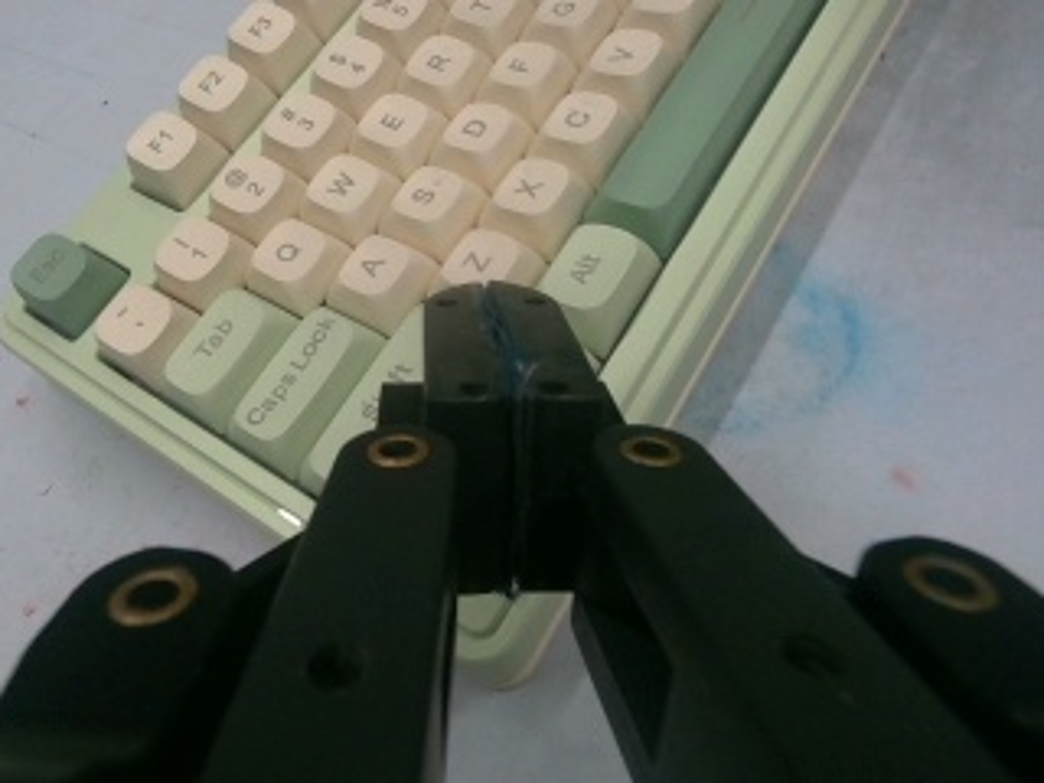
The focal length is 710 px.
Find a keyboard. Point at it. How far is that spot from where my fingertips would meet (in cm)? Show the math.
Where the fingertips would meet: pixel (479, 361), depth ≈ 10.8 cm
Keyboard: pixel (399, 181), depth ≈ 15.1 cm
Ahead = object depth − fingertip depth = 15.1 − 10.8 = 4.3 cm
Right of the fingertips ≈ -1.5 cm
Down from the fingertips ≈ -4.0 cm
Distance = √(ahead² + right² + down²) = √(4.3² + (-1.5)² + (-4.0)²) = 6.1 cm
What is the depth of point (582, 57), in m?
0.15
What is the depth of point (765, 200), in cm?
13.4
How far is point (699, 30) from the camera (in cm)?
15.0
